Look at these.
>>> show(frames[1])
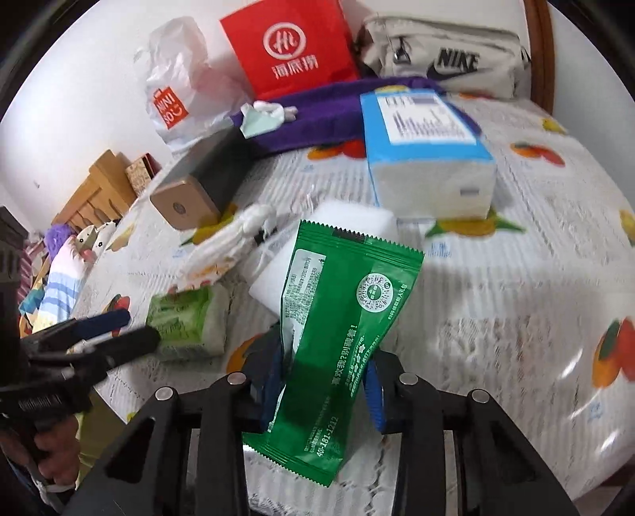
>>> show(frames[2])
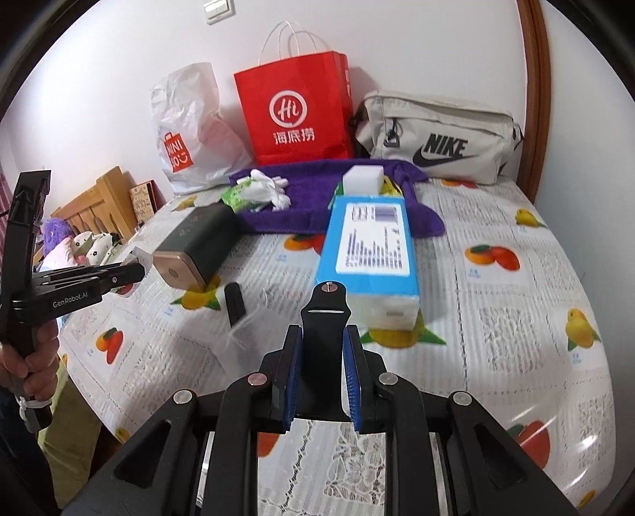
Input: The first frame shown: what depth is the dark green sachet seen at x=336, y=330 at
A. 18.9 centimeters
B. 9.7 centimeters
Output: B
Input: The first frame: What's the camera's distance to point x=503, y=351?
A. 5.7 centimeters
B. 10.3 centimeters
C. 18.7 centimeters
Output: B
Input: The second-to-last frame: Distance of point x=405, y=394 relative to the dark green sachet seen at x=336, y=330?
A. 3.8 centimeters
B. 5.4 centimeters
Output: A
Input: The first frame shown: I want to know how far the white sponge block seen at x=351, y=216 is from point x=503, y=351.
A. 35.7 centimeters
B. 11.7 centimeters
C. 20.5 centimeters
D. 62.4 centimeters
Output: B
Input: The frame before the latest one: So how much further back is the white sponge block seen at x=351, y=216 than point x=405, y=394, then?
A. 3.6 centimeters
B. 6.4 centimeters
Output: B
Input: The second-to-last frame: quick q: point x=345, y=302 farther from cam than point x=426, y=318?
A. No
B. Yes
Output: A
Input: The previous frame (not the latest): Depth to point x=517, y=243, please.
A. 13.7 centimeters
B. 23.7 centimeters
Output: A
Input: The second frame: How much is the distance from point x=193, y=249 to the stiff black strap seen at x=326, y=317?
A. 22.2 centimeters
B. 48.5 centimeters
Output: A
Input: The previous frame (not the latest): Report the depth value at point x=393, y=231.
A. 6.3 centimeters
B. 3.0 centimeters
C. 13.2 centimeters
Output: C
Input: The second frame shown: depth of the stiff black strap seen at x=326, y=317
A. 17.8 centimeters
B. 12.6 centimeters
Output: B
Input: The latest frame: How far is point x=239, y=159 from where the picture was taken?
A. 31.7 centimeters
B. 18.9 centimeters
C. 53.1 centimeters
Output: C
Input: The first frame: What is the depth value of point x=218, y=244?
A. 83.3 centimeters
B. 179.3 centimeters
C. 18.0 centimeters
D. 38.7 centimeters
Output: C
